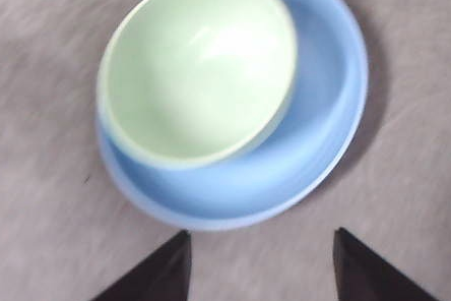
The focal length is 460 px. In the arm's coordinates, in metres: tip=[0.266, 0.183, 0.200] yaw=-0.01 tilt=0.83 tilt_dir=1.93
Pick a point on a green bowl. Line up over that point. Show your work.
Green bowl: at (198, 64)
Where the gripper would land: (368, 289)
Error right in the picture ~ -0.113 m
Error up in the picture ~ 0.167 m
Picture right, in the arm's axes = (cos(yaw), sin(yaw)) = (cos(-0.01), sin(-0.01)) = (1.000, -0.010)
Picture up, in the arm's axes = (-sin(yaw), cos(yaw)) = (0.010, 1.000)
Move = error right * picture right + error up * picture up = -0.113 * (1.000, -0.010) + 0.167 * (0.010, 1.000) = (-0.111, 0.168) m
New position = tip + move = (0.266, 0.183) + (-0.111, 0.168) = (0.155, 0.351) m
Length of the move = sqrt((-0.111)**2 + 0.168**2) = 0.201 m
Lined up to begin with (within 0.02 m)? 0.201 >= 0.02, so no
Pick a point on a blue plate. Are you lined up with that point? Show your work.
Blue plate: at (246, 189)
Where the gripper would land: (368, 289)
Error right in the picture ~ -0.076 m
Error up in the picture ~ 0.066 m
Picture right, in the arm's axes = (cos(yaw), sin(yaw)) = (cos(-0.01), sin(-0.01)) = (1.000, -0.010)
Picture up, in the arm's axes = (-sin(yaw), cos(yaw)) = (0.010, 1.000)
Move = error right * picture right + error up * picture up = -0.076 * (1.000, -0.010) + 0.066 * (0.010, 1.000) = (-0.075, 0.067) m
New position = tip + move = (0.266, 0.183) + (-0.075, 0.067) = (0.191, 0.250) m
Length of the move = sqrt((-0.075)**2 + 0.067**2) = 0.101 m
Lined up (within 0.02 m)? 0.101 >= 0.02, so no
